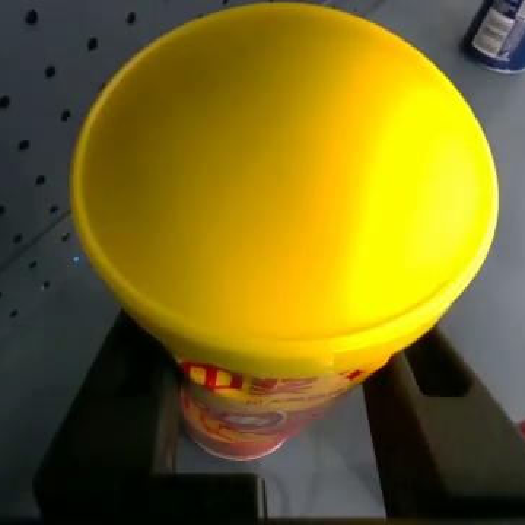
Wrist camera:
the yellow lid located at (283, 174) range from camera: 6.6 cm
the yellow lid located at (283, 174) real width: 6.0 cm
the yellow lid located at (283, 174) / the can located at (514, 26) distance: 42.5 cm
